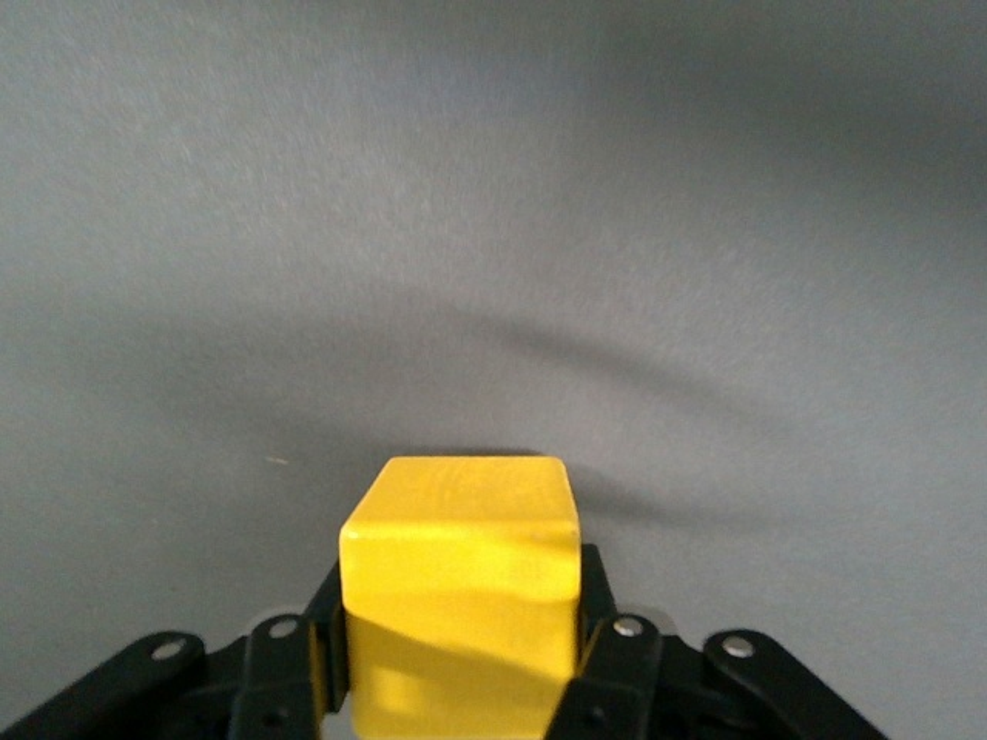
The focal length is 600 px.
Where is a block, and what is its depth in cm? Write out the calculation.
Pixel: (460, 546)
Opposite edges: (344, 598), (577, 598)
Apparent span = 577 - 344 = 233 px
Real span ≈ 5.0 cm
Distance from the camera = focal length × real span / apparent span = 600 × 5.0 / 233 = 12.9 cm
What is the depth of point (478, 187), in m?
0.18
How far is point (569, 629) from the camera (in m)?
0.13
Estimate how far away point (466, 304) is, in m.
0.18
